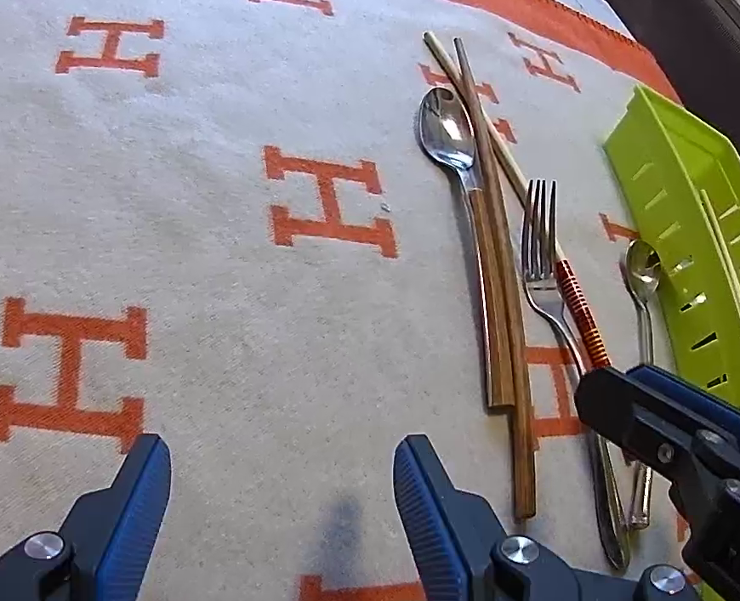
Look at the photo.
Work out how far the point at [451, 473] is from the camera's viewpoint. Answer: approximately 16.4 cm
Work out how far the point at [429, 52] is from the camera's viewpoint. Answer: approximately 26.7 cm
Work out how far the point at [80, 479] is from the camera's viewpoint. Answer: approximately 12.0 cm
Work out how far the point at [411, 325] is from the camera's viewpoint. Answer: approximately 18.2 cm
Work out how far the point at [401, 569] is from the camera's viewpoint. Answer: approximately 14.4 cm
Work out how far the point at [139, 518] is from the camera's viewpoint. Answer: approximately 8.8 cm
